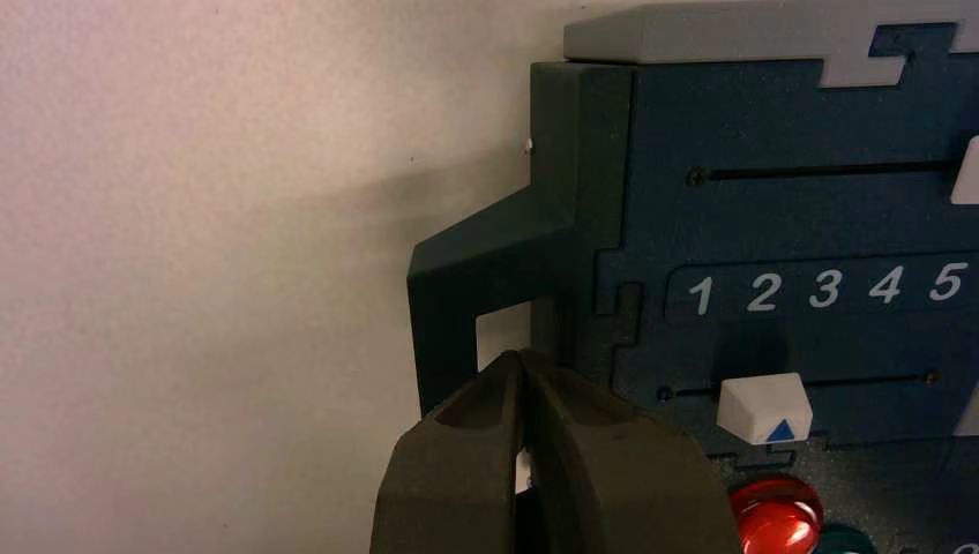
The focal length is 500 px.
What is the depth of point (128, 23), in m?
0.134
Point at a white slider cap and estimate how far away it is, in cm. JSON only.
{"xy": [764, 409], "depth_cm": 10.9}
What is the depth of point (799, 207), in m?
0.100
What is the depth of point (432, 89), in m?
0.145
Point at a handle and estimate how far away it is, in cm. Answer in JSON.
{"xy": [463, 290], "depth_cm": 11.5}
